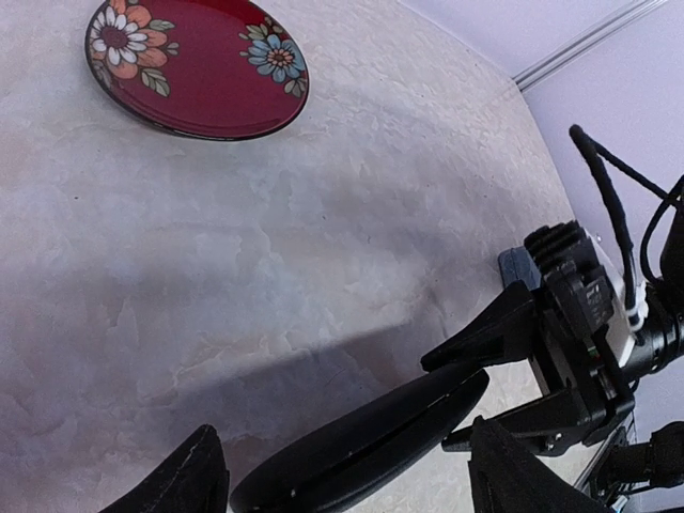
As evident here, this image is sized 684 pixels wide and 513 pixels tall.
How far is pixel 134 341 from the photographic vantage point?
0.152 meters

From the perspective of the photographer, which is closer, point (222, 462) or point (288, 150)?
point (222, 462)

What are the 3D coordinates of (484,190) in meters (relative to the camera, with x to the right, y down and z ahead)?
(0.159, -0.075, 0.401)

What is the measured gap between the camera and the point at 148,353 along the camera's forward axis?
0.504ft

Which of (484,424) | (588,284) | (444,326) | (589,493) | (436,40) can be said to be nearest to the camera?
(484,424)

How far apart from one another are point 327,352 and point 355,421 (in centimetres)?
7.4

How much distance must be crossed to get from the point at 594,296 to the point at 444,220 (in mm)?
209

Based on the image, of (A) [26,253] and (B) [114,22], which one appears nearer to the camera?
(A) [26,253]

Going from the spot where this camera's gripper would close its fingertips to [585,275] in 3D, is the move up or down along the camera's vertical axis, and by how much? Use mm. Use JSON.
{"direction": "up", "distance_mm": 44}

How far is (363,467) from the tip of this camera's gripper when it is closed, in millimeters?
40

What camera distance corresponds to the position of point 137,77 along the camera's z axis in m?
0.184

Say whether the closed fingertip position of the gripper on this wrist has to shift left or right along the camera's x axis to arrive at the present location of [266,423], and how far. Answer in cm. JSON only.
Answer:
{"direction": "left", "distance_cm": 4.0}

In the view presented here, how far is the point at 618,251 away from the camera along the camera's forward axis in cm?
57.9

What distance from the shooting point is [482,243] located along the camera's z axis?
357 mm

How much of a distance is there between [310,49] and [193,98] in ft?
0.481

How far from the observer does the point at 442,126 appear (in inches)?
15.57

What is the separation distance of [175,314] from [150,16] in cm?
20.4

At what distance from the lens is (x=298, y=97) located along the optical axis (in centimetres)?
24.4

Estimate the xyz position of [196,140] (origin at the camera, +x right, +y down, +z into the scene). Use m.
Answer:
(-0.087, -0.069, 0.206)

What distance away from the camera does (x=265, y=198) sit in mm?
222

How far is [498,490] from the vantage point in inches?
2.90

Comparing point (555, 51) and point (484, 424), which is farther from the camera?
point (555, 51)

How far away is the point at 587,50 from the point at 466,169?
1.934 feet

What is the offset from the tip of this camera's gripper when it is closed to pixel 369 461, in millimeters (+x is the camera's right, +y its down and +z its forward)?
(8, 25, 32)

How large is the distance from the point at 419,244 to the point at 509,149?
0.316 metres

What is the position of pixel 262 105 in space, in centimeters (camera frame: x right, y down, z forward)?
(-5.3, -10.0, 23.2)

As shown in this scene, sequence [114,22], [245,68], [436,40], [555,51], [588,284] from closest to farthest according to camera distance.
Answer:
1. [588,284]
2. [114,22]
3. [245,68]
4. [436,40]
5. [555,51]
